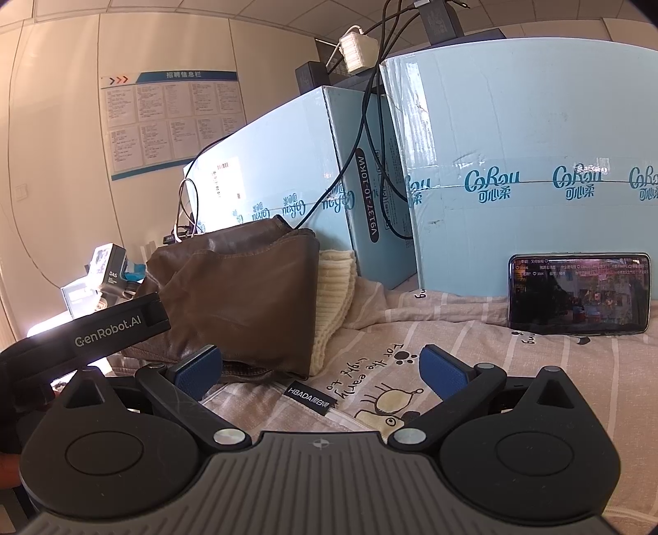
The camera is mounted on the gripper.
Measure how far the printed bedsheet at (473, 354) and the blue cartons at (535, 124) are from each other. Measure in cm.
21cm
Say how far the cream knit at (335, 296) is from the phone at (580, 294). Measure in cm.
25cm
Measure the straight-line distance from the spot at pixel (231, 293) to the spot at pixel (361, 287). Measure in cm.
14cm
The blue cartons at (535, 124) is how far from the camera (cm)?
19cm
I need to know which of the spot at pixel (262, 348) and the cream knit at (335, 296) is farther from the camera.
The cream knit at (335, 296)
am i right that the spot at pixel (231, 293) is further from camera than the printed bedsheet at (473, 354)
Yep
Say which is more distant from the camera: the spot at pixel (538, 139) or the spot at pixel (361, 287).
The spot at pixel (361, 287)
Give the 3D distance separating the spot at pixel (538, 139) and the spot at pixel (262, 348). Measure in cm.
29cm
